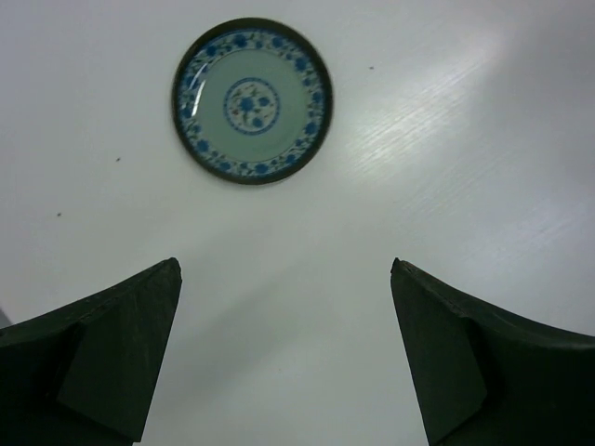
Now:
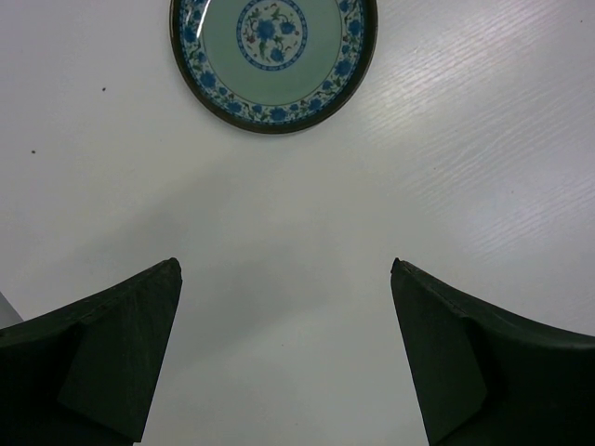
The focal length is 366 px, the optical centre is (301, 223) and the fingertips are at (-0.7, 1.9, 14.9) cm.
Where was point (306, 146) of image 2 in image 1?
[287, 192]
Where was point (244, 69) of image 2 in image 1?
[231, 135]
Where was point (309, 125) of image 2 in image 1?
[287, 175]
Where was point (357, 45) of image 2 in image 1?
[320, 111]
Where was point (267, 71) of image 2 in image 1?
[250, 135]
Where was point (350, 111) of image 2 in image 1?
[320, 162]
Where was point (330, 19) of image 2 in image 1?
[297, 93]
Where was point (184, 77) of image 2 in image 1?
[184, 145]
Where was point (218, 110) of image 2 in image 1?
[212, 169]
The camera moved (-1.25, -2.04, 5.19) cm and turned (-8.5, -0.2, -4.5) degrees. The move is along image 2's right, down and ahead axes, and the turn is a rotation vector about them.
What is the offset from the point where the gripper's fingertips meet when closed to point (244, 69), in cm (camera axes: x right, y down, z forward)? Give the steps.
Match in image 1: (231, 135)
Lens distortion: small
With the camera's turn undone = (231, 135) rotated by (8.5, 0.2, 4.5) degrees = (239, 70)
Parallax in x = 239 - 244 = -5 px, too small to triangulate
Depth ≈ 28.0 cm
Right of the camera = (x - centre x) · depth / focal length = (244 - 301) · 28.0 / 366 = -4.4 cm
Down from the camera = (y - centre y) · depth / focal length = (69 - 223) · 28.0 / 366 = -11.8 cm
From the fingertips = (right, down, depth) - fingertips = (-4.4, -11.8, 28.0) - (-0.7, 1.9, 14.9) = (-3.7, -13.7, 13.1) cm
Would closing now pinch that exact spot? no
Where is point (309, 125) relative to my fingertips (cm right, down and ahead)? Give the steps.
Match in image 1: (287, 175)
Lens distortion: small
With the camera's turn undone = (287, 175) rotated by (8.5, 0.2, 4.5) degrees = (294, 117)
Parallax in x = 294 - 309 = -15 px
Pixels from centre = 294 - 301 = -7 px
Depth = (focal length · move right - pixels from centre · move ahead) / parallax = (366 · (-1.25) - (-7) · 5.19) / (-15) = (-457.5 - (-36.33)) / (-15) = -421.17 / (-15) = 28.1 cm
Right of the camera = (x - centre x) · depth / focal length = (309 - 301) · 28.1 / 366 = 0.6 cm
Down from the camera = (y - centre y) · depth / focal length = (125 - 223) · 28.1 / 366 = -7.5 cm
From the fingertips = (right, down, depth) - fingertips = (0.6, -7.5, 28.1) - (-0.7, 1.9, 14.9) = (1.3, -9.4, 13.2) cm
Would closing now pinch that exact spot? no
